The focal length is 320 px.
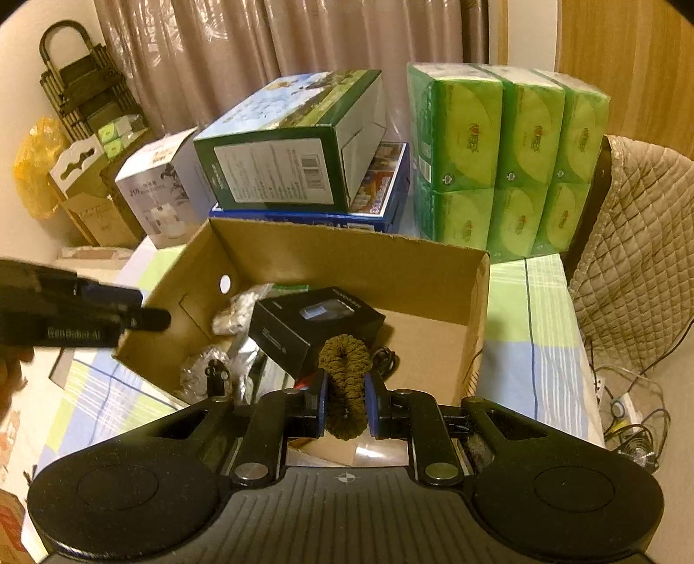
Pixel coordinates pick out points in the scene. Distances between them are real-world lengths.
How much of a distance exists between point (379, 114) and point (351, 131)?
0.551 ft

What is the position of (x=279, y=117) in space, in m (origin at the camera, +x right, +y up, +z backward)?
(-0.080, 0.220, -0.341)

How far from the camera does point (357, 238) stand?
325 mm

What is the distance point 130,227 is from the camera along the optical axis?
1.035 m

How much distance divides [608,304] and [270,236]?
626mm

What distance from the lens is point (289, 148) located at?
33.7cm

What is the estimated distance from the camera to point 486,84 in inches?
9.61

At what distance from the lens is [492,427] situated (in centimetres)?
7.2

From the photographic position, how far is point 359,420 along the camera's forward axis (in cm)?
13.5

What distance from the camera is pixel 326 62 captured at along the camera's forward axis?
3.491 feet

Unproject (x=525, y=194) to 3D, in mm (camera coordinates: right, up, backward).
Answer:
(222, 131, -345)

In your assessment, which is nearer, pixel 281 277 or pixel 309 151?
pixel 309 151

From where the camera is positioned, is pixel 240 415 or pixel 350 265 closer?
pixel 240 415

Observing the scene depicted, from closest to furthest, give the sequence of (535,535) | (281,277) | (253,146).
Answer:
(535,535) → (253,146) → (281,277)

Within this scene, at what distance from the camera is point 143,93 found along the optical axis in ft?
4.219

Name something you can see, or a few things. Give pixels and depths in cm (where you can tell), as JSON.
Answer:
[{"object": "brown hair scrunchie", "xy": [345, 377], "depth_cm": 14.5}, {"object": "quilted chair", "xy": [637, 260]}]

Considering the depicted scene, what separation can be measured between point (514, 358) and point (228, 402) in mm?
348

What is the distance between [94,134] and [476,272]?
171.0 cm
